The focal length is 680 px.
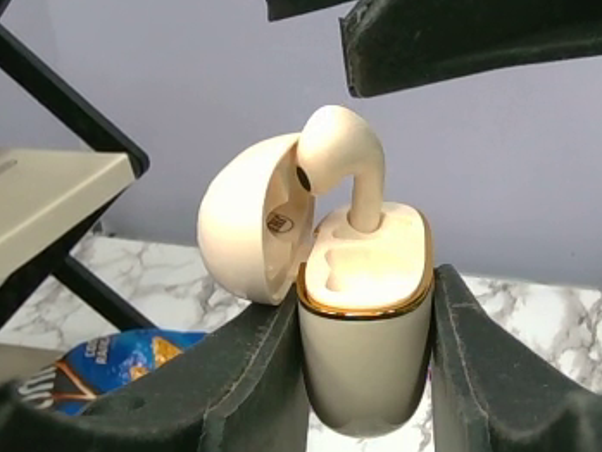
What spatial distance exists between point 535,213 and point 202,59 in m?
0.41

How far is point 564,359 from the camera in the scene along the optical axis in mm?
609

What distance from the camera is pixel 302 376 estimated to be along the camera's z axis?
4.74 inches

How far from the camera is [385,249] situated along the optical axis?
0.12m

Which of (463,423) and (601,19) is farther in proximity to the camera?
(601,19)

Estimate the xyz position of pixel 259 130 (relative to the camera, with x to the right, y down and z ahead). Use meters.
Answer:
(-0.046, -0.112, 0.803)

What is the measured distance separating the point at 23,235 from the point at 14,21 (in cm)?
46.4

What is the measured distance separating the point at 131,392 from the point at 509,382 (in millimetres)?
46

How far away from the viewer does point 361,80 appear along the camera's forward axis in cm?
11.7

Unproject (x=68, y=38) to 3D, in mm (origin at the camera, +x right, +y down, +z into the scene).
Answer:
(-272, -222, 833)

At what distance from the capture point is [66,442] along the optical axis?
1.76 inches

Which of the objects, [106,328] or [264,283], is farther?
[106,328]

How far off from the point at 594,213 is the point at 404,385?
0.67 meters

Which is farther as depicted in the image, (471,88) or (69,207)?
(471,88)

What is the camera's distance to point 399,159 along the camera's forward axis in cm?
75.7

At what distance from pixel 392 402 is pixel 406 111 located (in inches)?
25.21

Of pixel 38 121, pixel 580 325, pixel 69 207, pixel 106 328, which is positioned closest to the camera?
pixel 69 207

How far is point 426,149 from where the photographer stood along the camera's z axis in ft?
2.42

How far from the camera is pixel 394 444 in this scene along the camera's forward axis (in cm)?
55.1

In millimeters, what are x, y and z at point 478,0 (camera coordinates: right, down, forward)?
(31, -40, 115)

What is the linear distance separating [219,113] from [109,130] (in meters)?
0.28

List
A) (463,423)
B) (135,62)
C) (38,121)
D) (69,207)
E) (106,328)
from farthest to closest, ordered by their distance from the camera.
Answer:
(38,121) > (135,62) > (106,328) > (69,207) > (463,423)

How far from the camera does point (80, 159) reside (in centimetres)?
52.8
